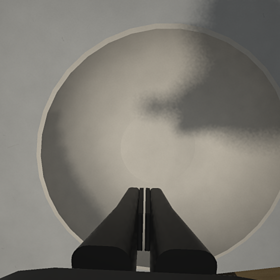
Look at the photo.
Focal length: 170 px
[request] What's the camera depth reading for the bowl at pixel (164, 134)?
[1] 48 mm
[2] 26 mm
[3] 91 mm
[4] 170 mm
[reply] [4]
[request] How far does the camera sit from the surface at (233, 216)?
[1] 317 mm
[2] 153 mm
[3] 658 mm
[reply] [2]
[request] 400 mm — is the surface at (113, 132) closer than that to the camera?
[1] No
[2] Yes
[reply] [2]
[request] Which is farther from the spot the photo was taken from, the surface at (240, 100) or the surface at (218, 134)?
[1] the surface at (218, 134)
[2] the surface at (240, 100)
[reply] [1]
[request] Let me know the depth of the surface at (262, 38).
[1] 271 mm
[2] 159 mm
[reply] [2]
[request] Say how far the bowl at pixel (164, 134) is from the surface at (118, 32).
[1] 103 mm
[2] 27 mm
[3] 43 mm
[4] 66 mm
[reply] [1]
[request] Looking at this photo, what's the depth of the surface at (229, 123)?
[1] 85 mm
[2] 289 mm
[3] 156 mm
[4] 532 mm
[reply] [3]
